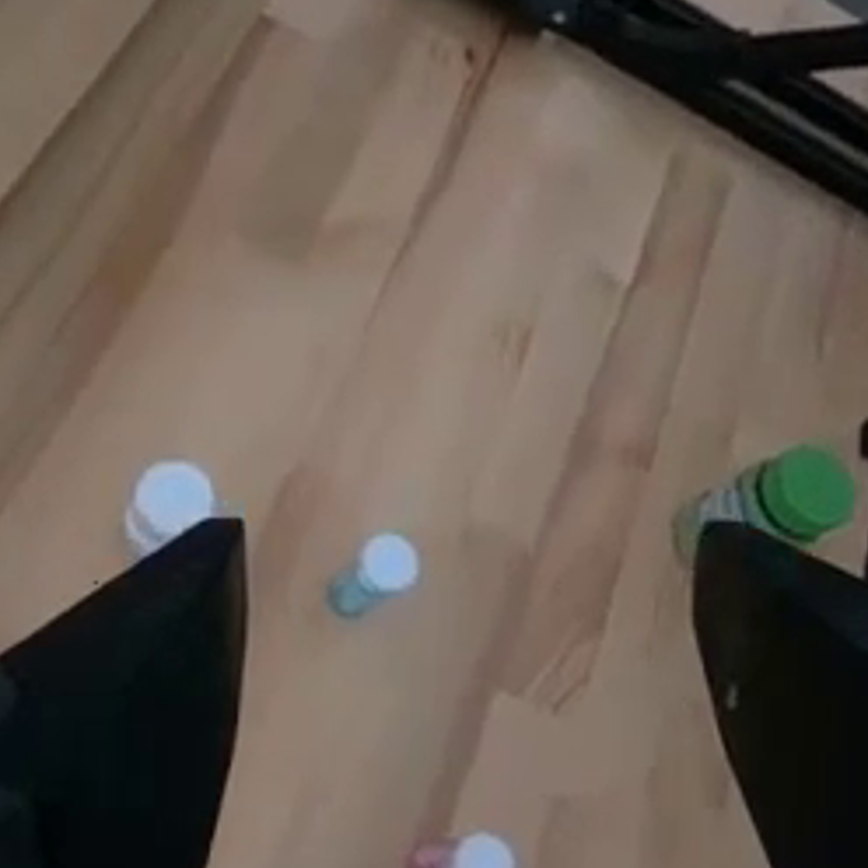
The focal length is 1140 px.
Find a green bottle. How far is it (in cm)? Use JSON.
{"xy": [785, 495], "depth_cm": 56.2}
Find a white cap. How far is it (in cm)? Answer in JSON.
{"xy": [484, 866], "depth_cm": 47.0}
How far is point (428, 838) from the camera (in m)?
0.528
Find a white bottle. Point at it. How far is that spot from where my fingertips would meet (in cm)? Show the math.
Where the fingertips would meet: at (489, 583), depth ~ 11.0 cm
White bottle: at (187, 484), depth ~ 48.7 cm
Ahead = object depth - fingertip depth = 48.7 - 11.0 = 37.7 cm
Right of the fingertips ~ -9.5 cm
Down from the fingertips ~ 2.3 cm
Straight-line distance = sqrt(ahead**2 + right**2 + down**2) = sqrt(37.7**2 + (-9.5)**2 + 2.3**2) = 38.9 cm
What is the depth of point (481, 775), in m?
0.549
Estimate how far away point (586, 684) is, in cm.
58.6
